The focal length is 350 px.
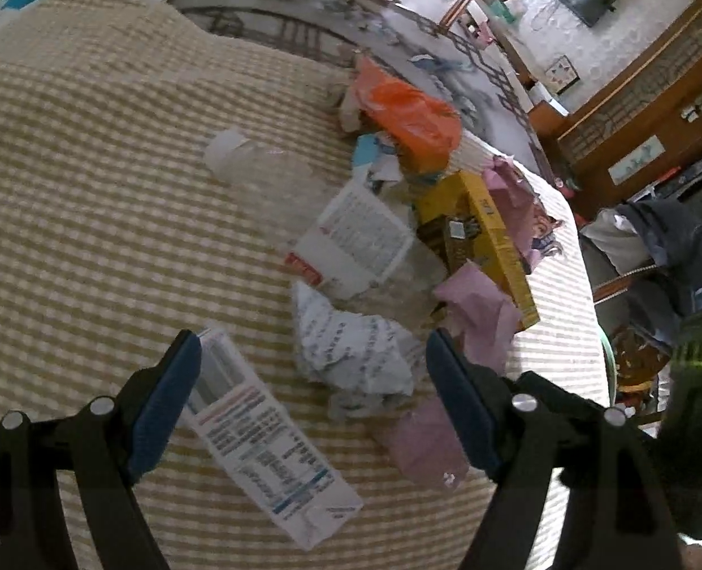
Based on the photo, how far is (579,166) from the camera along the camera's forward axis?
2044 millimetres

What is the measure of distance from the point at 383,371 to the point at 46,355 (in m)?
0.181

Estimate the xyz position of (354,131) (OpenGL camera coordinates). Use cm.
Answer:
(0.5, 13.6, -29.0)

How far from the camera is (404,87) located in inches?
8.88

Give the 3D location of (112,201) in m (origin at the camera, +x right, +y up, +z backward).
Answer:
(-0.147, 0.048, -0.174)

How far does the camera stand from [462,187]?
24.7 centimetres

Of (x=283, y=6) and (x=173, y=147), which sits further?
(x=283, y=6)

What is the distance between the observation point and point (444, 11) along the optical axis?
2821 millimetres

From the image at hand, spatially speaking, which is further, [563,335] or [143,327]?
[563,335]

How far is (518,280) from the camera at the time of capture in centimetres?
23.5

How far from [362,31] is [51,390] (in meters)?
0.516

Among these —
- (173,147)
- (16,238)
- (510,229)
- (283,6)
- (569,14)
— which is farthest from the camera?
(569,14)

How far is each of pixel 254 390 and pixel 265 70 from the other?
0.913 feet

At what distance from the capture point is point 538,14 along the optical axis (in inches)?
87.85

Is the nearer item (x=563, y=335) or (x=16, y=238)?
(x=16, y=238)

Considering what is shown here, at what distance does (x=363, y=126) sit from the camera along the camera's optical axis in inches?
10.36

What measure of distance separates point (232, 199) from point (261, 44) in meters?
0.201

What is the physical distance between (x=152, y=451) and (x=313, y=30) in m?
0.438

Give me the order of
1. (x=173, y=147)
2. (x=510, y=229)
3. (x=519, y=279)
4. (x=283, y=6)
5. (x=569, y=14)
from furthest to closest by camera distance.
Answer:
(x=569, y=14) → (x=283, y=6) → (x=510, y=229) → (x=519, y=279) → (x=173, y=147)

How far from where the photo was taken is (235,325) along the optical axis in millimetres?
192

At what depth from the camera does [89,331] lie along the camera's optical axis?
14.9 centimetres

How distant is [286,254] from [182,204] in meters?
0.075

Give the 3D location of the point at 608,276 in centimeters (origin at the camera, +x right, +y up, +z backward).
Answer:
(72.3, -0.3, -77.7)
